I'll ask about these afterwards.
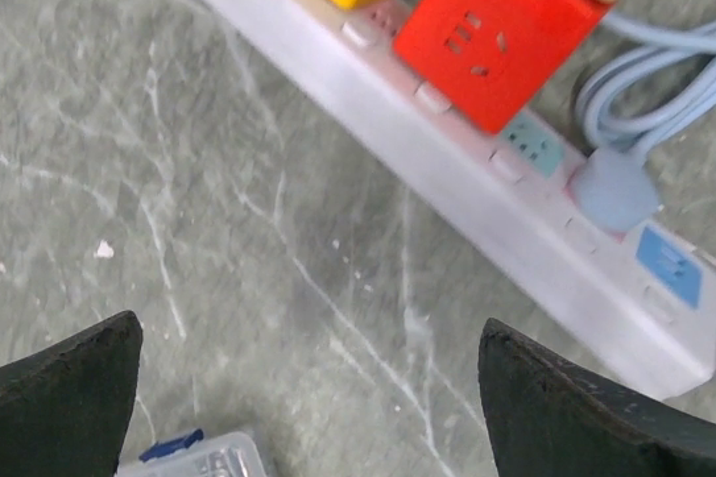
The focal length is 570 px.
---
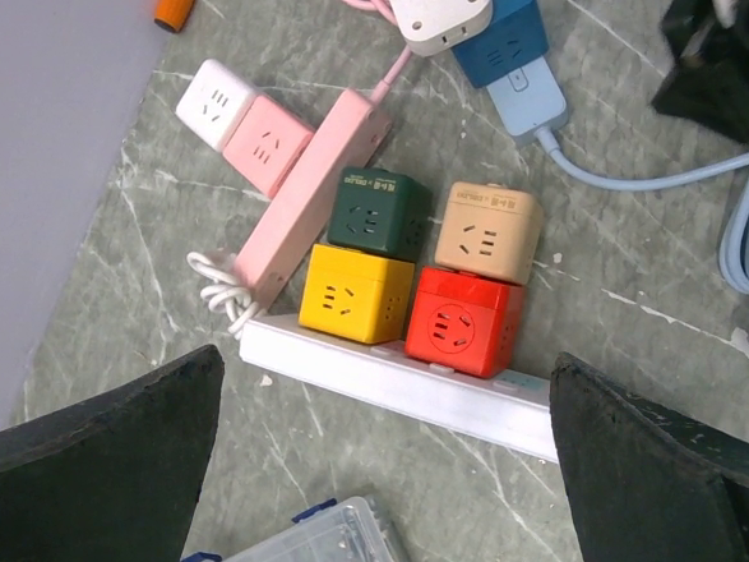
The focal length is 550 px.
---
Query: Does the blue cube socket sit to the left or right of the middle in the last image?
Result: Right.
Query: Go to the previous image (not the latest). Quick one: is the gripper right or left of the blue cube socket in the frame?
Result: Left.
